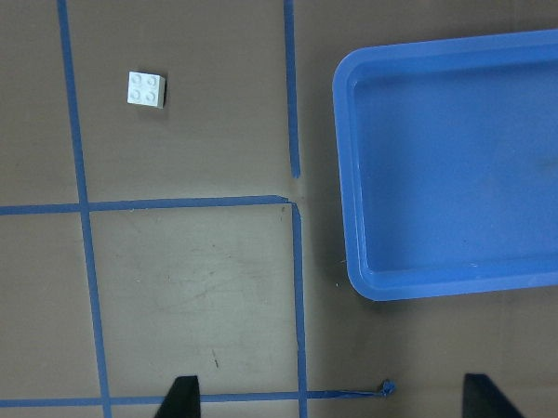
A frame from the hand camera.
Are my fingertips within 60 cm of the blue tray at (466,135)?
Yes
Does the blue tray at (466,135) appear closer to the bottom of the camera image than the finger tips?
No
